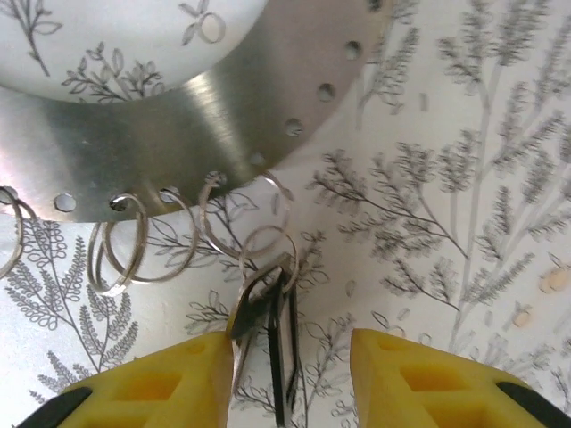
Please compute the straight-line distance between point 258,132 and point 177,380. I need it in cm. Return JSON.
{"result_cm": 5.8}
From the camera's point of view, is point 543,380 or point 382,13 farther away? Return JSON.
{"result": "point 543,380"}
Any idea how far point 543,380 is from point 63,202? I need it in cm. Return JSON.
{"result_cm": 19.2}
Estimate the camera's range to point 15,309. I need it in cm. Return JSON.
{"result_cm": 8.7}
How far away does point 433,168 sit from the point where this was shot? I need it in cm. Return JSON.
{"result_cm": 10.2}
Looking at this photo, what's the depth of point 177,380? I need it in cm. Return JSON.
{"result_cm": 7.1}
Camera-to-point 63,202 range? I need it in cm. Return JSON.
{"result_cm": 8.2}
